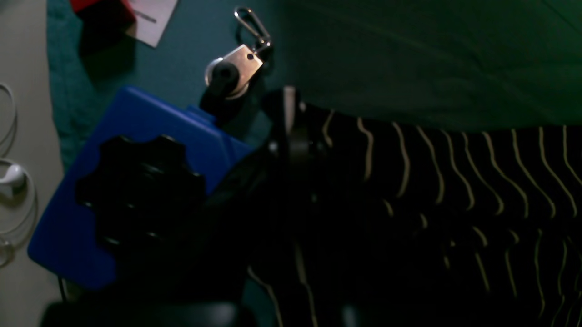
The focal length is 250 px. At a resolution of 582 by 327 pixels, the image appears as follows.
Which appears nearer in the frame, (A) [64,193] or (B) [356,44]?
(A) [64,193]

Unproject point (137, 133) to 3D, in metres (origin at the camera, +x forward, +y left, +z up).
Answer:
(0.151, 0.097, 0.020)

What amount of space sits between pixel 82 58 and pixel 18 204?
4.80 inches

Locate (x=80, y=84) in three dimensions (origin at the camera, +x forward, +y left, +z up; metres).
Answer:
(0.189, 0.167, 0.064)

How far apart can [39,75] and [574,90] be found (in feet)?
1.49

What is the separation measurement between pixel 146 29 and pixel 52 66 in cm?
7.8

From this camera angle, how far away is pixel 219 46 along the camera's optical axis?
0.20 m

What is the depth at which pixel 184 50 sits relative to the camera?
0.20 m

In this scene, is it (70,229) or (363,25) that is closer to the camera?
(70,229)

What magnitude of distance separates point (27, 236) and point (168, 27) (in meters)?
0.19

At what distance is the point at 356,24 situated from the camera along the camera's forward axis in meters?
0.21

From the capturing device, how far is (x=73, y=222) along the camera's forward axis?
14.5 cm

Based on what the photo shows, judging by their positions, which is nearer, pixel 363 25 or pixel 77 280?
pixel 77 280

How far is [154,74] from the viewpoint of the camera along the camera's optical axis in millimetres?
193

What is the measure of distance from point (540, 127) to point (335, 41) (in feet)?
0.64

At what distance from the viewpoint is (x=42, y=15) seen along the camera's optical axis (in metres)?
0.19

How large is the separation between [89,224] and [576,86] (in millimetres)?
400

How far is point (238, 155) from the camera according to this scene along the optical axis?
0.16 meters

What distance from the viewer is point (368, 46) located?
0.679 ft

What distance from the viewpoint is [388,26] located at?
209mm

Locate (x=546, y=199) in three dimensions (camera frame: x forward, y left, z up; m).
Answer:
(0.195, -0.201, -0.027)
